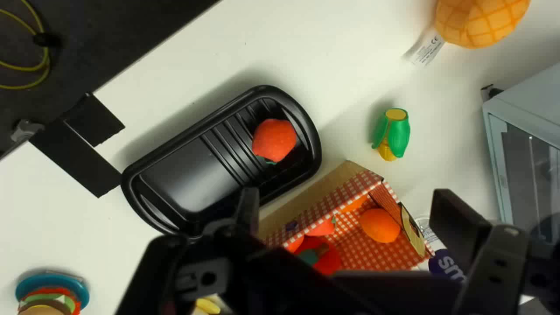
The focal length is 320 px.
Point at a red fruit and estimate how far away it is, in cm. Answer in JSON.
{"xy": [274, 134], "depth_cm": 38.2}
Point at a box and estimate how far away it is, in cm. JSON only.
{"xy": [352, 190], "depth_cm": 39.2}
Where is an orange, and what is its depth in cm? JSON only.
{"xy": [379, 226], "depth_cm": 47.7}
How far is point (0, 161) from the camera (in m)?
0.387
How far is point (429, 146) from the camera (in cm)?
48.9
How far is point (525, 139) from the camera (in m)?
0.423
